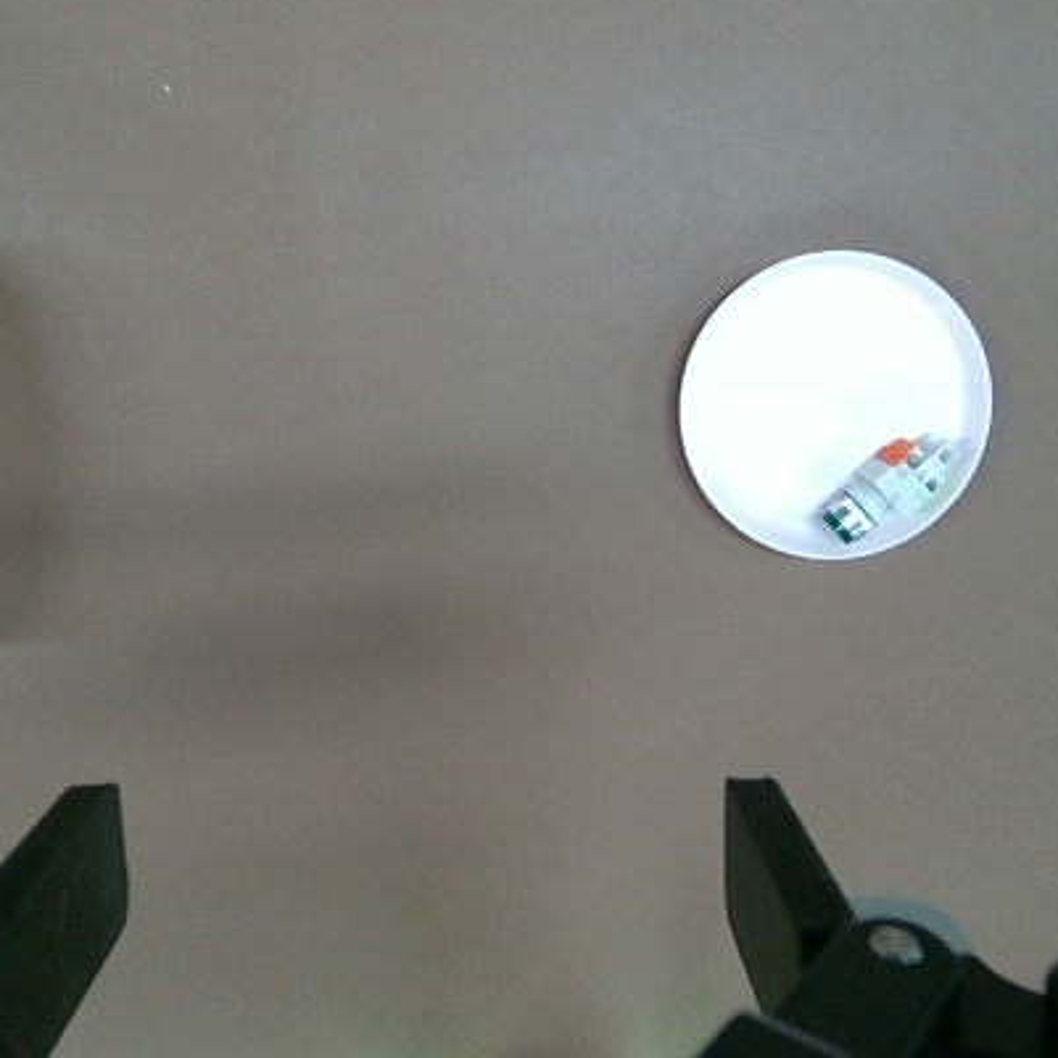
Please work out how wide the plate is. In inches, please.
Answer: 7.2 inches
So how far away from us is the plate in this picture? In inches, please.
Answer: 24.2 inches
